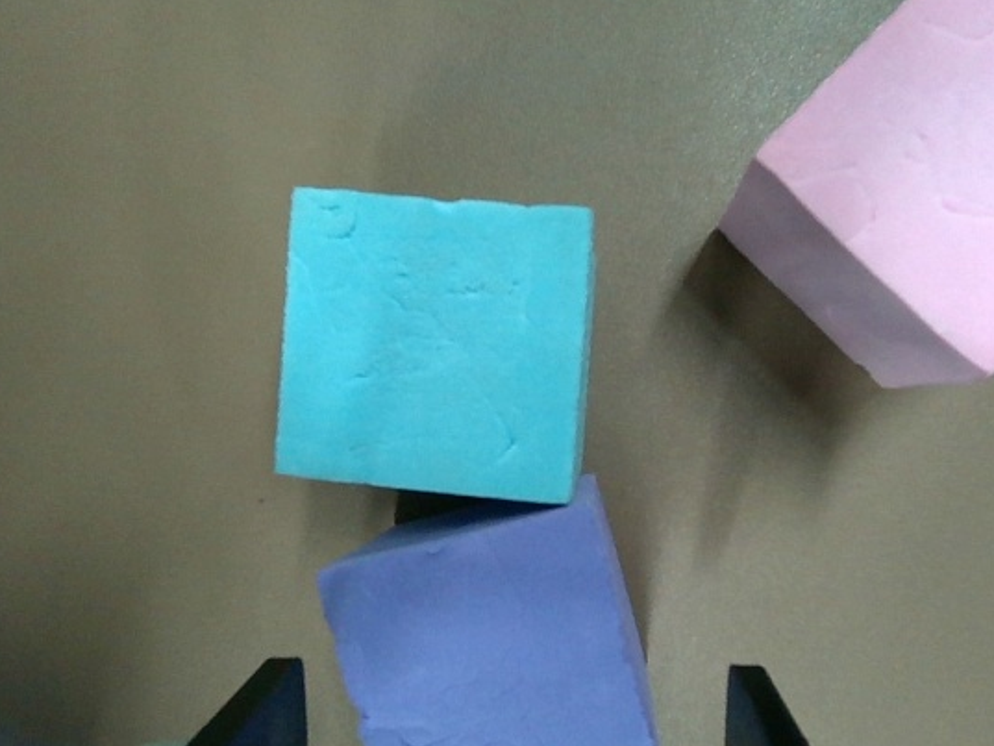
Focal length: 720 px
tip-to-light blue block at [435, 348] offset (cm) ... left by 1.5, up by 8.0, back by 1.3
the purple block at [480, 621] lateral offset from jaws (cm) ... left by 0.6
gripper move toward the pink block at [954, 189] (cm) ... right by 8.5, up by 11.0, back by 1.9
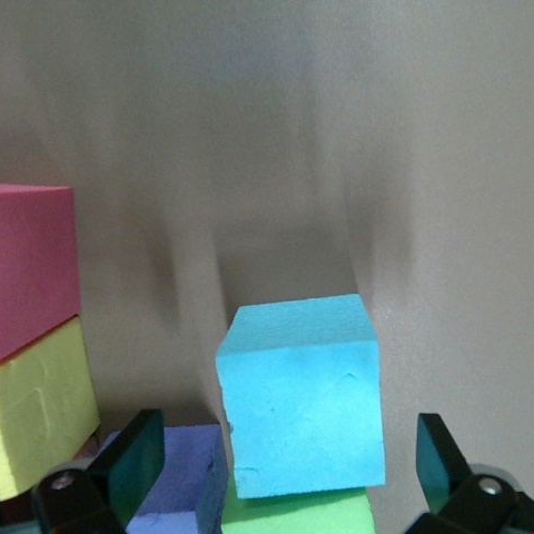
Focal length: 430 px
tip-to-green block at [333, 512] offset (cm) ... right by 1.6, down by 3.0, back by 0.3
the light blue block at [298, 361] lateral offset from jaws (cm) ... right by 0.3
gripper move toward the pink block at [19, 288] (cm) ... left by 10.3, up by 5.6, forward by 0.2
